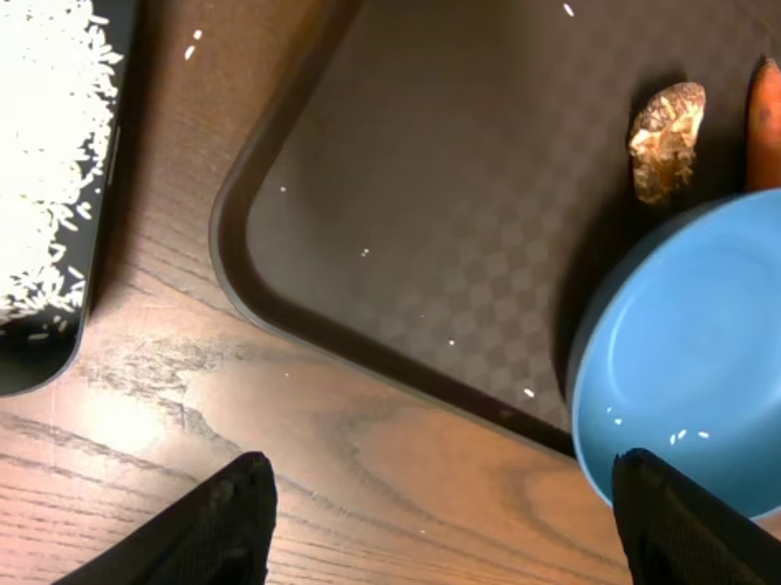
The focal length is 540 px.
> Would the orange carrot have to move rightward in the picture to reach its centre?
no
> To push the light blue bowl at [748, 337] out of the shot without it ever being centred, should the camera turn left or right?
left
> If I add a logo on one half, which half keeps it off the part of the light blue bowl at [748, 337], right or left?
left
